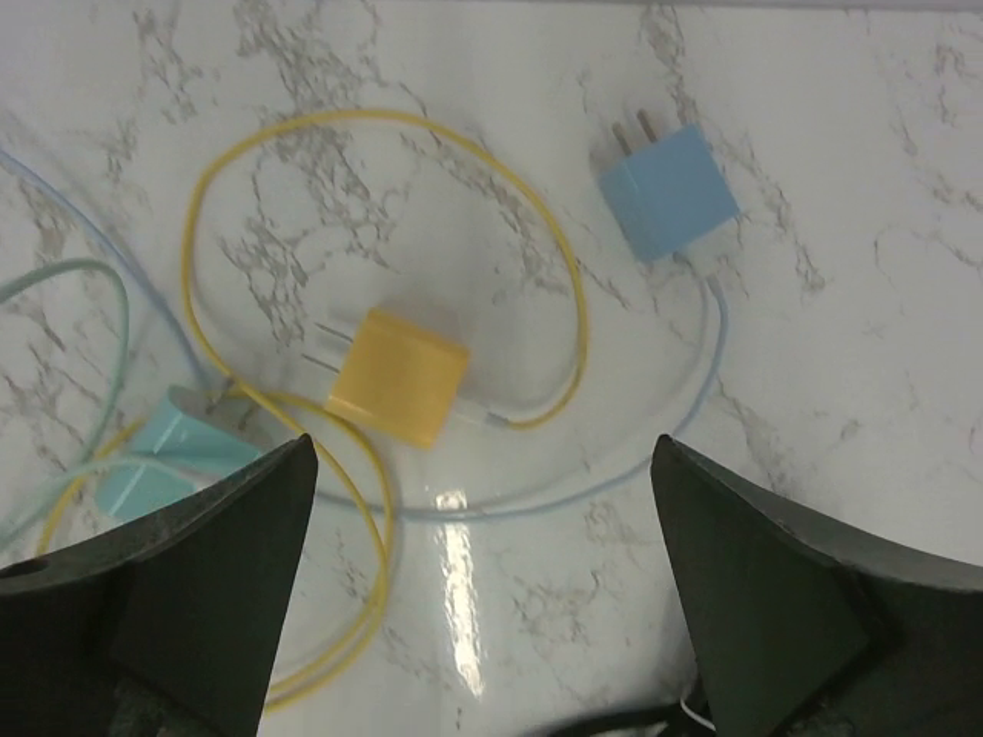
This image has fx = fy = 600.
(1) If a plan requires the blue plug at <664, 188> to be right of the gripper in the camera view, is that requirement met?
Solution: yes
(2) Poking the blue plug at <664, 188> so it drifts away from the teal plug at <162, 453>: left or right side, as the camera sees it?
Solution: left
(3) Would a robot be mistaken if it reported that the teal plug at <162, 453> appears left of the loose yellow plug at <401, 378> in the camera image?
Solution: no
